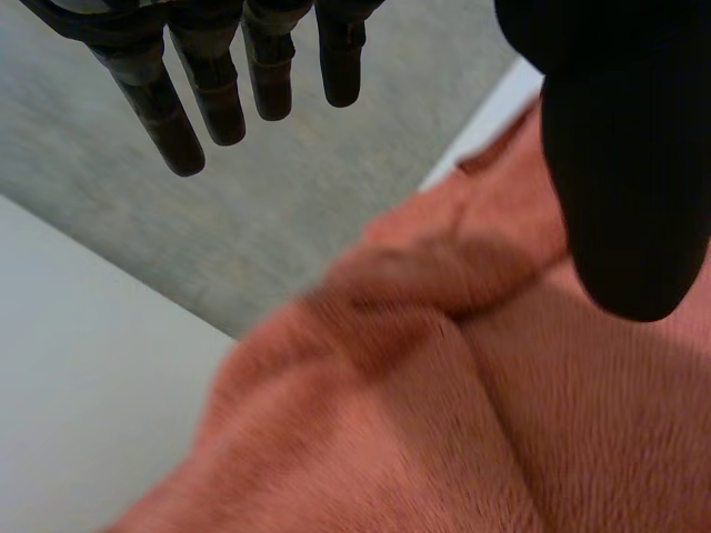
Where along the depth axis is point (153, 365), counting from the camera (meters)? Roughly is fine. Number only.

0.40

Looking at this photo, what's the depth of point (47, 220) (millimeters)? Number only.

472

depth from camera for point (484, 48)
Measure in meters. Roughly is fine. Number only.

0.53

